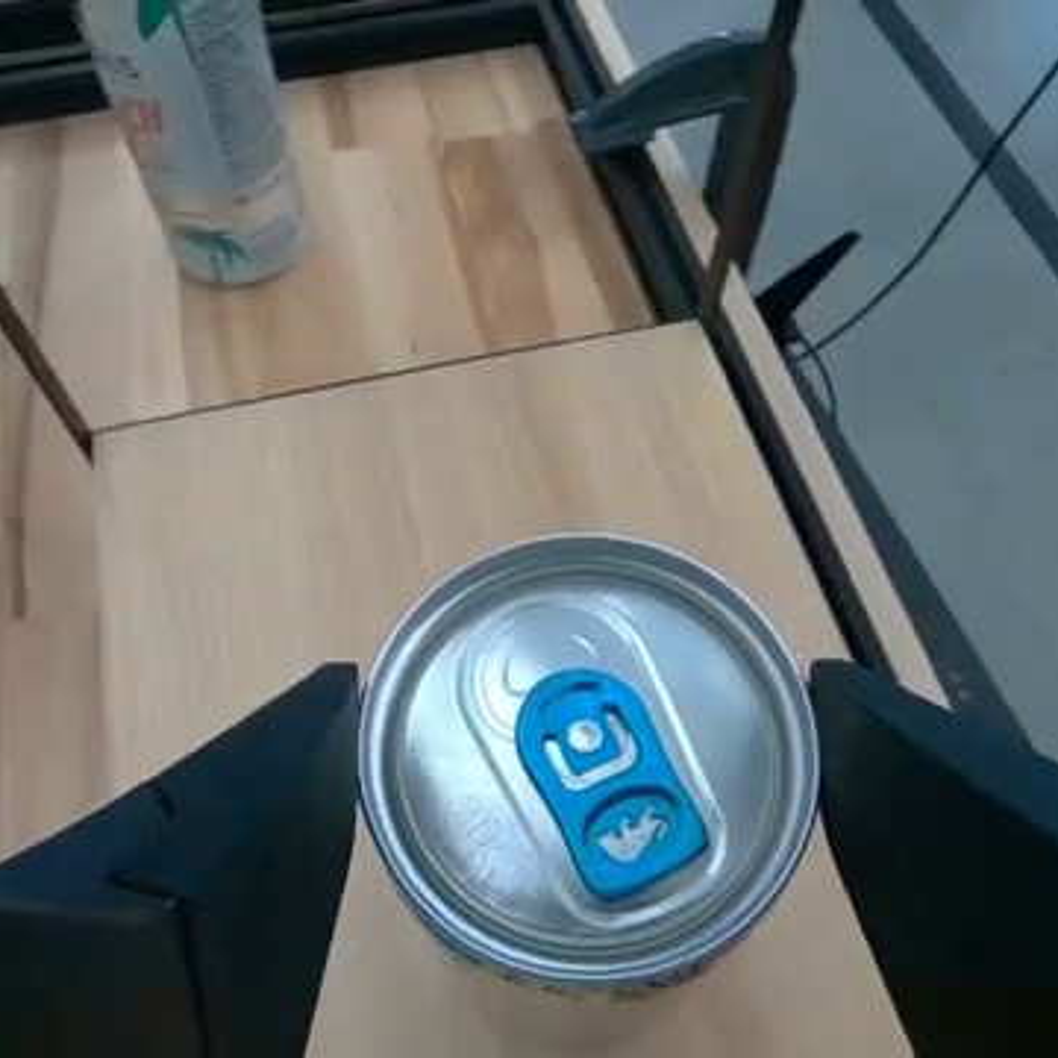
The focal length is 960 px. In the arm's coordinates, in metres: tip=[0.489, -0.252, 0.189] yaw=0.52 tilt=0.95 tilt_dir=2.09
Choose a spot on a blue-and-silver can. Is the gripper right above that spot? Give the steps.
Blue-and-silver can: pixel (589, 777)
Where the gripper would land: (599, 698)
Error right in the picture ≈ -0.001 m
Error up in the picture ≈ -0.008 m
Picture right, in the arm's axes = (cos(yaw), sin(yaw)) = (cos(0.52), sin(0.52)) = (0.868, 0.497)
Picture up, in the arm's axes = (-sin(yaw), cos(yaw)) = (-0.497, 0.868)
Move = error right × picture right + error up × picture up = -0.001 × (0.868, 0.497) + (-0.008) × (-0.497, 0.868) = (0.003, -0.007) m
Goal = tip + move = (0.489, -0.252) + (0.003, -0.007) = (0.492, -0.259) m
Distance to move = √(0.003² + (-0.007)²) = 0.008 m
Lined up (within 0.02 m)? 0.008 < 0.02, so yes
